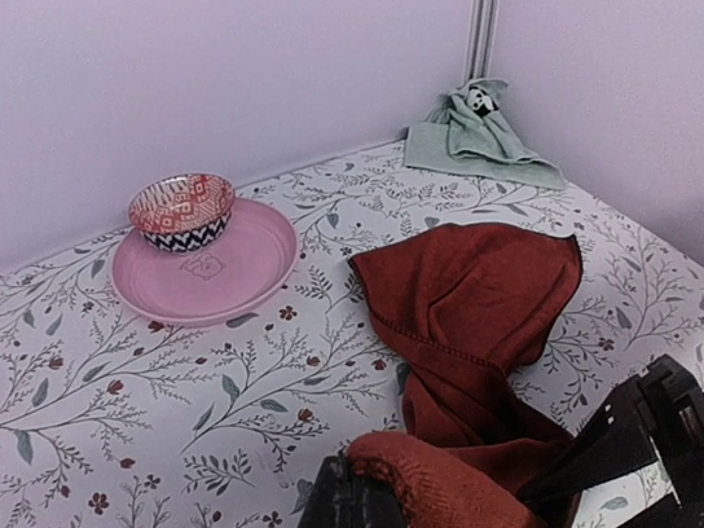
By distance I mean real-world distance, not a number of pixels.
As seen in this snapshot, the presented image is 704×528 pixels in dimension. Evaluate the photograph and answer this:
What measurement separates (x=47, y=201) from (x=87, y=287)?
0.418ft

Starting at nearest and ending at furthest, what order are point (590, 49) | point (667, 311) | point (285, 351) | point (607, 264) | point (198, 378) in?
point (198, 378) → point (285, 351) → point (667, 311) → point (607, 264) → point (590, 49)

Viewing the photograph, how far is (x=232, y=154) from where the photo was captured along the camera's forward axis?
563 mm

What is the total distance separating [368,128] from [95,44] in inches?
16.88

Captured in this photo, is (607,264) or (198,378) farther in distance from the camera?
(607,264)

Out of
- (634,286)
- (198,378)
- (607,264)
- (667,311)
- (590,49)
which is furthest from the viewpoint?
(590,49)

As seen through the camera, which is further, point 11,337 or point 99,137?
point 99,137

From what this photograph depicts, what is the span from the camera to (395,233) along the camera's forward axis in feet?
1.658

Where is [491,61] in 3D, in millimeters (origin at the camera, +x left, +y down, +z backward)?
(-256, -370, -724)

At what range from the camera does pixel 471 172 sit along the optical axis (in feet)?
2.039

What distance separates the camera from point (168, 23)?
0.412 metres

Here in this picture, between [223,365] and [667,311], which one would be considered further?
[667,311]

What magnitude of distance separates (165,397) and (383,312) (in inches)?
8.05

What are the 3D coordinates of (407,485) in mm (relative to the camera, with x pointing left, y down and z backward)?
(-12, 47, -85)

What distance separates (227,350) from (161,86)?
1.025 ft

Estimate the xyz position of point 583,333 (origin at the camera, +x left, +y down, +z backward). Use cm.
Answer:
(-23.0, 7.0, -39.6)

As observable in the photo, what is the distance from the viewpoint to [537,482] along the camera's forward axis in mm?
188

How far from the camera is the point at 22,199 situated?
0.412 metres

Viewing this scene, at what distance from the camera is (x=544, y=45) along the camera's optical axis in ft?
2.030

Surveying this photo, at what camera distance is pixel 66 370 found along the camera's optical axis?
0.334m

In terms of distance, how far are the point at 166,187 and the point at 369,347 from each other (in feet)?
0.961

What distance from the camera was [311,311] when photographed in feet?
1.347

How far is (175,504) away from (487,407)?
0.237 metres
